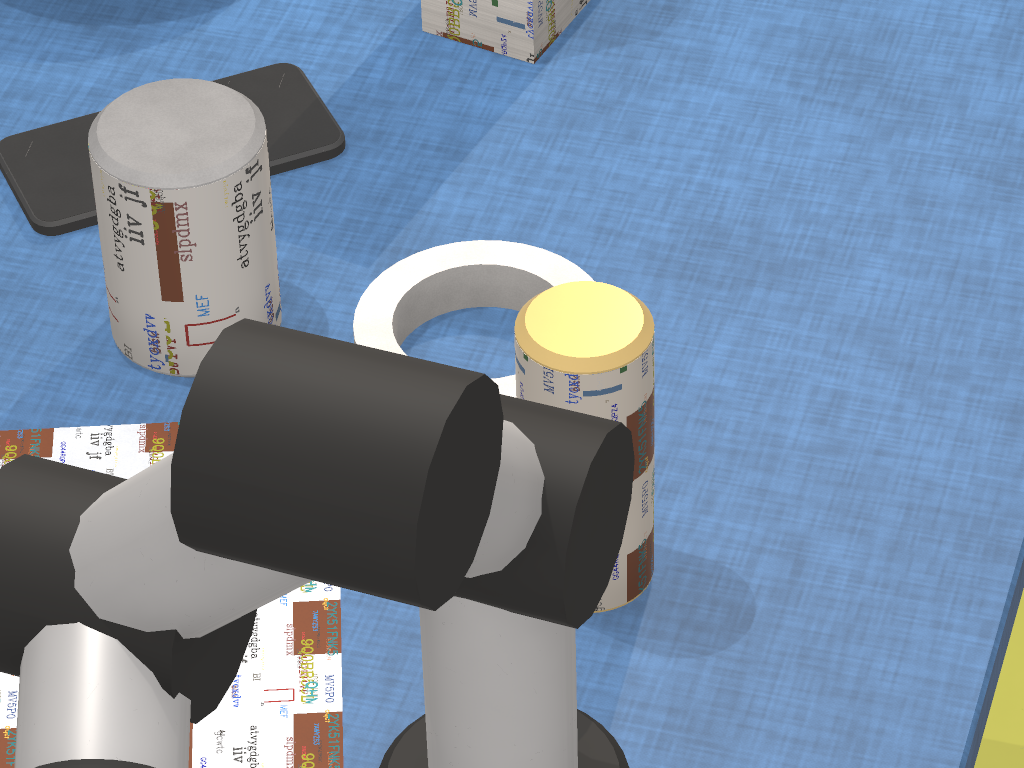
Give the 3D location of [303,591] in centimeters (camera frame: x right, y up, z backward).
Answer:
(-8.4, -8.3, -147.5)

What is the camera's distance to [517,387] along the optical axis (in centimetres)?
140.5

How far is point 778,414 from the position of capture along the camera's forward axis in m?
1.55

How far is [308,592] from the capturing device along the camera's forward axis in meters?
1.47

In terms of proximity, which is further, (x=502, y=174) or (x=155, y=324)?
(x=502, y=174)

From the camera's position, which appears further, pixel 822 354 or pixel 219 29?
pixel 219 29

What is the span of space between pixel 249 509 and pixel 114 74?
0.70 m

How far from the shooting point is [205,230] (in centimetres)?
152.0

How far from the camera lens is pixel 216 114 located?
1.53m

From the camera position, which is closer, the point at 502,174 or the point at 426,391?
the point at 426,391

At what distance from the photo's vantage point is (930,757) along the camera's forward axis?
1399 millimetres

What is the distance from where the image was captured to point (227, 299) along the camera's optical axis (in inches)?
60.94

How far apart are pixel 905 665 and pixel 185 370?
34.1 centimetres

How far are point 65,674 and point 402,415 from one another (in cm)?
16.7

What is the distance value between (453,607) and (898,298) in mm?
409

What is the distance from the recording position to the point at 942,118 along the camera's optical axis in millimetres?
1701

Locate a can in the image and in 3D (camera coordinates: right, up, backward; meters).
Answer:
(183, 219), at (-0.135, 0.068, -1.514)

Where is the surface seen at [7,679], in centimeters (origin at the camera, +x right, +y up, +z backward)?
(-19.8, -11.6, -144.1)
